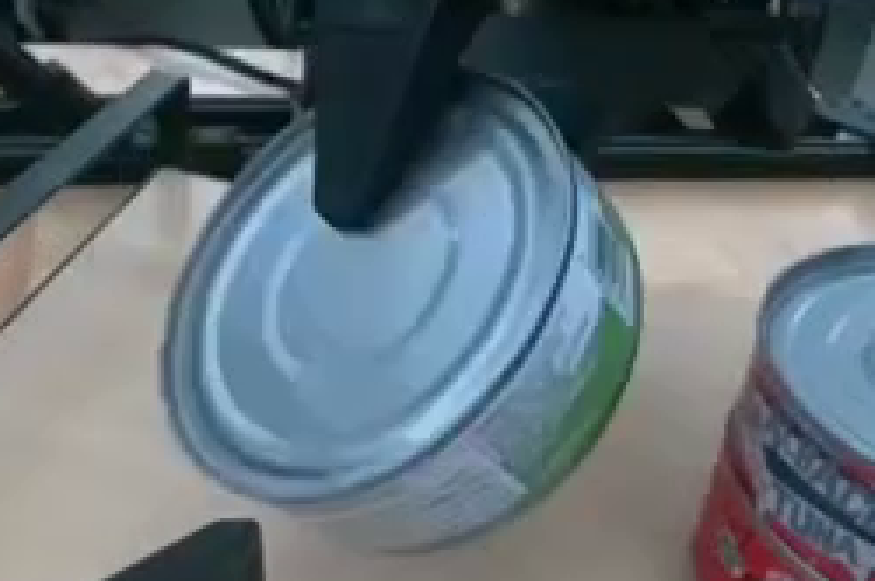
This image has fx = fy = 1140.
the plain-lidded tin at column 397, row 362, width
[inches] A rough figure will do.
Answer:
Just about 3 inches.
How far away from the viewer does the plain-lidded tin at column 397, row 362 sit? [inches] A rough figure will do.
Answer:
About 7 inches.
